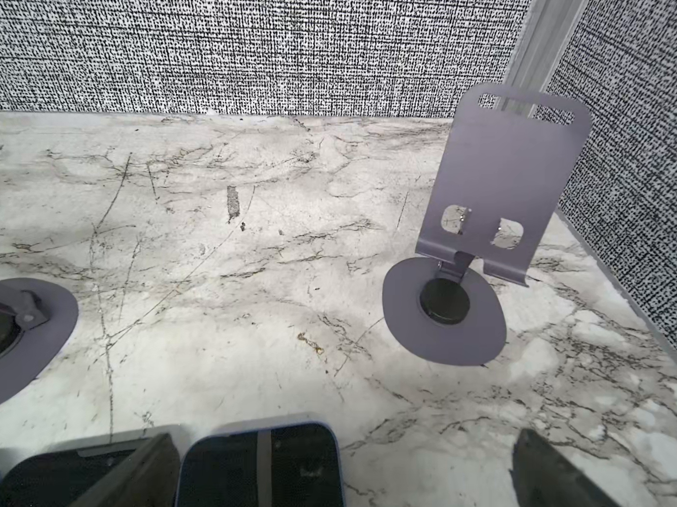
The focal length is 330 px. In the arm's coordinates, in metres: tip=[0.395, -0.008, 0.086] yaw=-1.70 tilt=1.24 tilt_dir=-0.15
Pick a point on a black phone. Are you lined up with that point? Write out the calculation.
Black phone: pixel (260, 494)
Spot straight below the gripper: (326, 505)
Offset right in the picture ~ -0.029 m
Offset up in the picture ~ 0.003 m
Picture right, in the arm's axes = (cos(yaw), sin(yaw)) = (cos(-1.70), sin(-1.70)) = (-0.129, -0.992)
Picture up, in the arm's axes = (-sin(yaw), cos(yaw)) = (0.992, -0.129)
Move = offset right * picture right + offset up * picture up = -0.029 * (-0.129, -0.992) + 0.003 * (0.992, -0.129) = (0.007, 0.028) m
Target = tip + move = (0.395, -0.008) + (0.007, 0.028) = (0.402, 0.020) m
Distance to move = sqrt(0.007**2 + 0.028**2) = 0.029 m
Lined up (within 0.02 m)? 0.029 >= 0.02, so no
